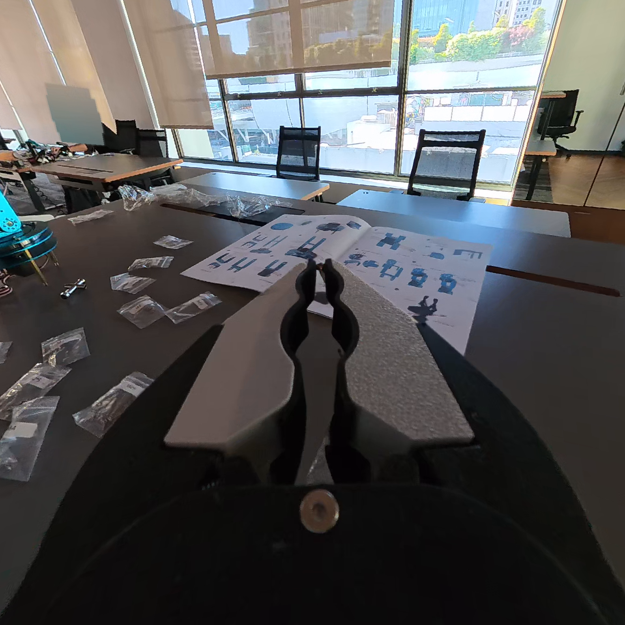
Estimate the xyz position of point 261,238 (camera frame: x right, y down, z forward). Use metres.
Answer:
(-0.093, -0.143, 0.589)

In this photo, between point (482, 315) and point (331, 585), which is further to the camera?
point (482, 315)

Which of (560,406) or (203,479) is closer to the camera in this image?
(203,479)

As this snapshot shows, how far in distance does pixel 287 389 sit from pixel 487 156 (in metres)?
3.671

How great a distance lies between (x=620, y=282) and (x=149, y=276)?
26.18 inches

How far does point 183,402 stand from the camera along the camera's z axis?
0.247ft

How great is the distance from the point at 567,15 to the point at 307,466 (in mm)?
2945

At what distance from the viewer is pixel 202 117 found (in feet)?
13.861

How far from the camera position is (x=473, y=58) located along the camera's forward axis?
8.423 feet

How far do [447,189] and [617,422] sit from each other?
2285mm

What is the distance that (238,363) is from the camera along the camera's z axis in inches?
3.31

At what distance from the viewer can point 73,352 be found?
36.4 centimetres

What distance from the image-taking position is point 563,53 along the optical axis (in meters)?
1.869

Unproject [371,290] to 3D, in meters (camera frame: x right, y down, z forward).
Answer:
(0.021, -0.008, 0.110)

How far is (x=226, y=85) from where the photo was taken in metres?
3.969

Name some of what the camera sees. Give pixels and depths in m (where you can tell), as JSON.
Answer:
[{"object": "tiny screw", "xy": [319, 266]}, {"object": "open paper booklet", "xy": [397, 264], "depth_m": 0.476}, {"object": "dark worktop", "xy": [561, 382], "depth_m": 0.283}]

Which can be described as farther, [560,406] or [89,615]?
[560,406]

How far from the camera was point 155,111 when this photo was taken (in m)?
4.577
